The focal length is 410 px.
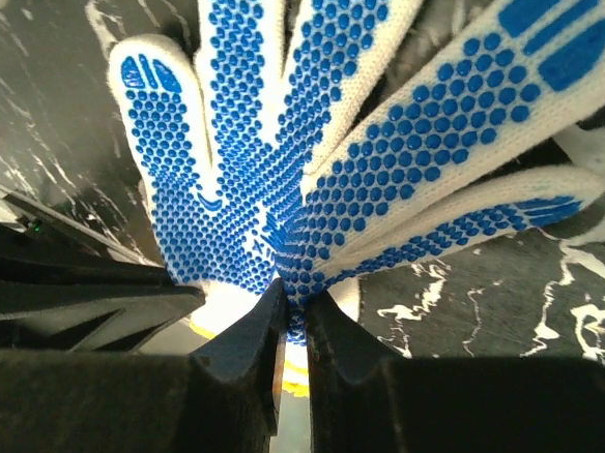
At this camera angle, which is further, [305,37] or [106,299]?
[106,299]

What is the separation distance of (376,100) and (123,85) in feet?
0.278

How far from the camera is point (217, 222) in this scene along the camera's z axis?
0.525ft

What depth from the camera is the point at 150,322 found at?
0.641 feet

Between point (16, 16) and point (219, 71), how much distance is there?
14.9 centimetres

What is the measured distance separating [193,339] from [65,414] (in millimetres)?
423

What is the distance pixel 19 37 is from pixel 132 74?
0.426 feet

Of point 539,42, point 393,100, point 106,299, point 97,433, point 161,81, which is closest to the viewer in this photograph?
point 97,433

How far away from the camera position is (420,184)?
0.320 feet

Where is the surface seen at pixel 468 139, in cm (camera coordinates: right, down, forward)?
(3.7, -1.9, 8.9)

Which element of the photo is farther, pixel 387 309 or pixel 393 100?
pixel 387 309

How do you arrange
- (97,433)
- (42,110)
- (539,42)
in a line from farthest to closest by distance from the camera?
(42,110) > (539,42) > (97,433)

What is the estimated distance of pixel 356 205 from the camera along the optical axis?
108 millimetres

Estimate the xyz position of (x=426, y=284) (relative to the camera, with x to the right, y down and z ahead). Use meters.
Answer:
(0.048, 0.023, 0.157)

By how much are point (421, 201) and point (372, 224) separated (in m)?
0.015

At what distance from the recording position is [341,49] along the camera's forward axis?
9.8 cm

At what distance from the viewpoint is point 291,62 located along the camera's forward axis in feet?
0.354

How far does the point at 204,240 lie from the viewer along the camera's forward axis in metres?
0.169

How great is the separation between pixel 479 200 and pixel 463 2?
44 mm

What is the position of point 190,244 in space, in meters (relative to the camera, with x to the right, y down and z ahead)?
(-0.047, 0.008, 0.171)

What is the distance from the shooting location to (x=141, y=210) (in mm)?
276

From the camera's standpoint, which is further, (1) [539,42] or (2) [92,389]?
(1) [539,42]

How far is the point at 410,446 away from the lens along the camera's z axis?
1.13 inches
